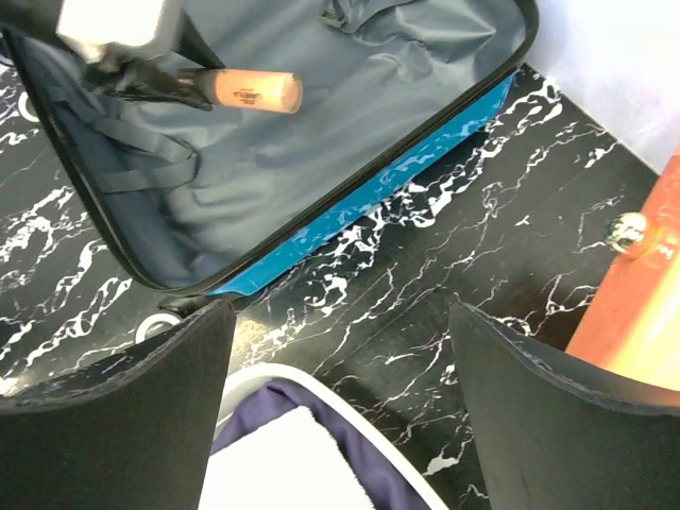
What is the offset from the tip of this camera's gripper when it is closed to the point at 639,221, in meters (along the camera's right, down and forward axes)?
(0.142, -0.037, 0.046)

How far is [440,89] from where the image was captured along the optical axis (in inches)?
17.27

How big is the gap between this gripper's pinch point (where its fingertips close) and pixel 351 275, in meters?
0.277

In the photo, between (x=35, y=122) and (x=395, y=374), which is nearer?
(x=395, y=374)

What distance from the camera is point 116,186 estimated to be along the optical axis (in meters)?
0.389

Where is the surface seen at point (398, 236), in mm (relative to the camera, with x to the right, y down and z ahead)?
(56, -24, 429)

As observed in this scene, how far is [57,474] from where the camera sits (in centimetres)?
6.1

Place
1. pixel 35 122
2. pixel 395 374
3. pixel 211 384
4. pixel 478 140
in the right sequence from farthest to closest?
1. pixel 35 122
2. pixel 478 140
3. pixel 395 374
4. pixel 211 384

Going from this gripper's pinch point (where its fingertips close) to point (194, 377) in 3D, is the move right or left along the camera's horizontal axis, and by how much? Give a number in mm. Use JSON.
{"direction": "left", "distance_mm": 38}

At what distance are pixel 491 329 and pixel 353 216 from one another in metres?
0.303

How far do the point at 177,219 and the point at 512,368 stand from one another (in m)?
0.416

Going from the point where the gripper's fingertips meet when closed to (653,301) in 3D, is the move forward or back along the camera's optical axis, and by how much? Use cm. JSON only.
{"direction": "forward", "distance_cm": 2.1}

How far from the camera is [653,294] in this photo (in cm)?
17.1

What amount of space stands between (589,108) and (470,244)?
0.191 meters

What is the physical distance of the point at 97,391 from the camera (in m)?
0.072

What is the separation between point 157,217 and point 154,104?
154mm

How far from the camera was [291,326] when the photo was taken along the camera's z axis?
0.422 meters

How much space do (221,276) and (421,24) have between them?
1.073ft

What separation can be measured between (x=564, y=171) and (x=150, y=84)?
385 millimetres

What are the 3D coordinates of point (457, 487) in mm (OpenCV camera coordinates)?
(100, 201, 365)

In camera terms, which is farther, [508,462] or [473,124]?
[473,124]

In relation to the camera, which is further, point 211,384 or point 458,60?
point 458,60

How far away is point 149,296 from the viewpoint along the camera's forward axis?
451 mm

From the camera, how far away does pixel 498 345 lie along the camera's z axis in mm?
101

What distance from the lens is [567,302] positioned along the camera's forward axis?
390 mm

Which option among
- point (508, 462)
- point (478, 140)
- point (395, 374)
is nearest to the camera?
point (508, 462)

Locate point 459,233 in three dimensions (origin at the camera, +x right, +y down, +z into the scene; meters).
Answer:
(0.117, -0.027, 0.421)
